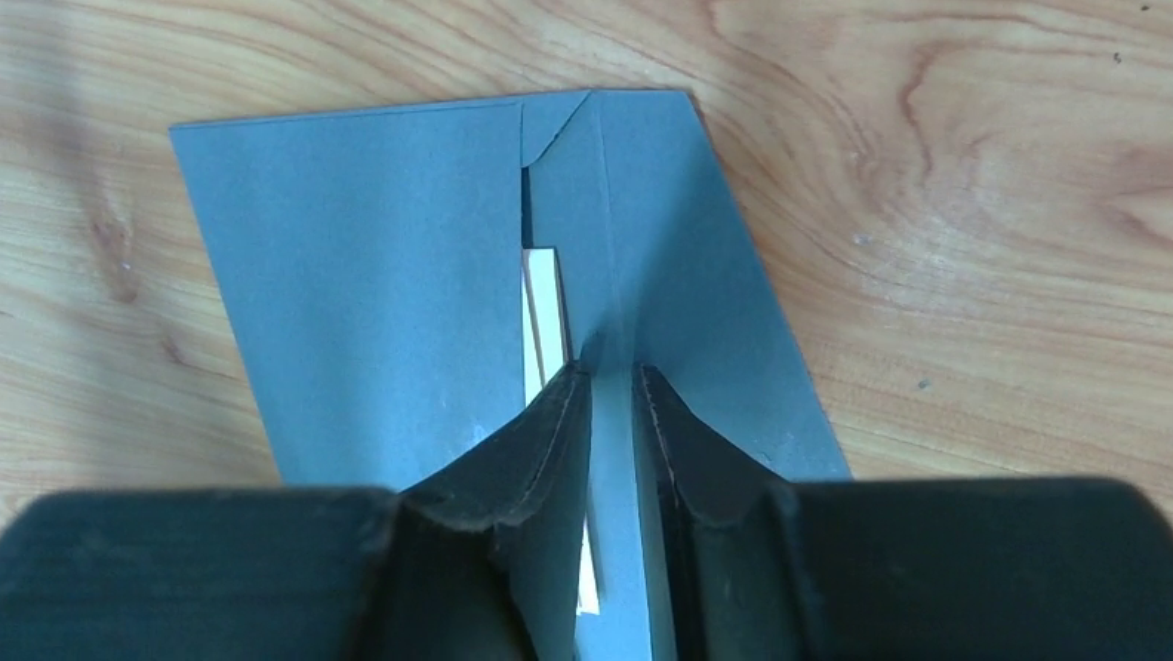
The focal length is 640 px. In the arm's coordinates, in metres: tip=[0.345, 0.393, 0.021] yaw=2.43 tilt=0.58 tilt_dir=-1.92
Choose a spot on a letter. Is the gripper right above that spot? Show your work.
Letter: pixel (545, 322)
Where the gripper would land: (595, 372)
Gap right in the image: about -0.011 m
Gap up in the image: about 0.013 m
Image right, in the arm's axes = (cos(yaw), sin(yaw)) = (cos(2.43), sin(2.43)) = (-0.757, 0.653)
Image up, in the arm's axes = (-sin(yaw), cos(yaw)) = (-0.653, -0.757)
Move = gap right * image right + gap up * image up = -0.011 * (-0.757, 0.653) + 0.013 * (-0.653, -0.757) = (0.000, -0.017) m
Goal = tip + move = (0.345, 0.393) + (0.000, -0.017) = (0.345, 0.376) m
Length of the move = sqrt(0.000^2 + (-0.017)^2) = 0.017 m
Lined up (within 0.02 m)? 0.017 < 0.02, so yes
